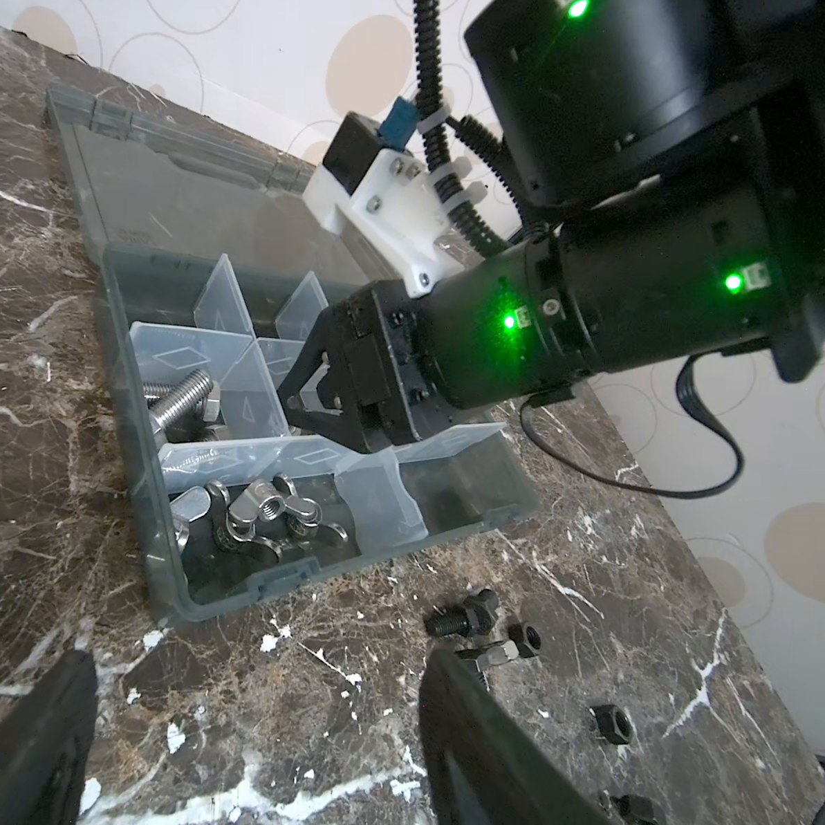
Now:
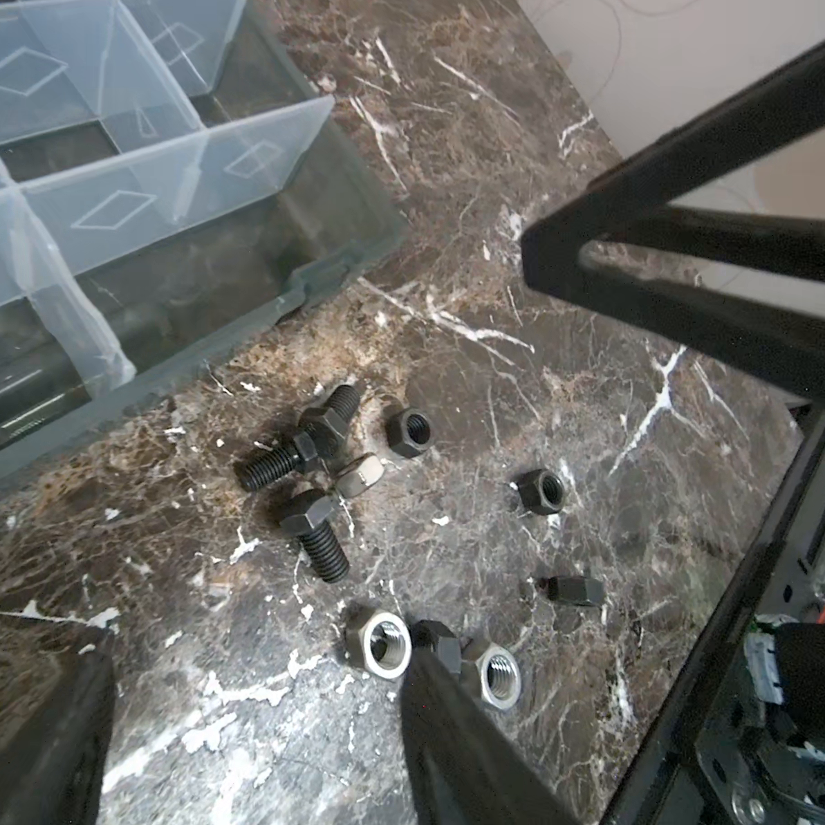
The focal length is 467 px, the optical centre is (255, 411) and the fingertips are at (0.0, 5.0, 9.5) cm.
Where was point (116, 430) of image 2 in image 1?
[365, 566]
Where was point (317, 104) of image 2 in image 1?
[497, 425]
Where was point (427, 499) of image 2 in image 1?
[534, 693]
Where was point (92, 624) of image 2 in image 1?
[348, 679]
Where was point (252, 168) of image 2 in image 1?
[452, 443]
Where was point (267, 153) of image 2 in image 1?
[462, 439]
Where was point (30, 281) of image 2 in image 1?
[346, 468]
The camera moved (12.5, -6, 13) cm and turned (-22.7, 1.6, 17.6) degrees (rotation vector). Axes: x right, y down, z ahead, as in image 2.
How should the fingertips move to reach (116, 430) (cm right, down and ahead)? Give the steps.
In image 1: (365, 566)
Lens distortion: small
Corrected for the turn = (365, 566) rotated by (22.7, -1.6, -17.6) degrees = (360, 342)
Shift in x = 360 - 116 = 244 px
Pixels from centre = 360 - 255 = 105 px
Depth = (focal length * move right - pixels from centre * move ahead) / shift = (467 * 12.5 - 105 * 13) / 244 = (5837.5 - 1365) / 244 = 4472.5 / 244 = 18.3 cm
Right of the camera = (x - centre x) * depth / focal length = (116 - 255) * 18.3 / 467 = -5.4 cm
Down from the camera = (y - centre y) * depth / focal length = (430 - 411) * 18.3 / 467 = 0.7 cm
From the fingertips = (right, down, depth) - fingertips = (-5.4, 0.7, 18.3) - (0.0, 5.0, 9.5) = (-5.4, -4.3, 8.8) cm
Between the fingers? no
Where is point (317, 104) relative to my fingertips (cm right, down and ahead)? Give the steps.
In image 1: (497, 425)
Lens distortion: small
Corrected for the turn = (497, 425) rotated by (22.7, -1.6, -17.6) degrees = (467, 154)
Shift in x = 467 - 317 = 150 px
Pixels from centre = 467 - 255 = 212 px
Depth = (focal length * move right - pixels from centre * move ahead) / shift = (467 * 12.5 - 212 * 13) / 150 = (5837.5 - 2756) / 150 = 3081.5 / 150 = 20.5 cm
Right of the camera ≈ 2.8 cm
Down from the camera ≈ -12.7 cm
From the fingertips = (right, down, depth) - fingertips = (2.8, -12.7, 20.5) - (0.0, 5.0, 9.5) = (2.8, -17.7, 11.0) cm
Between the fingers? no
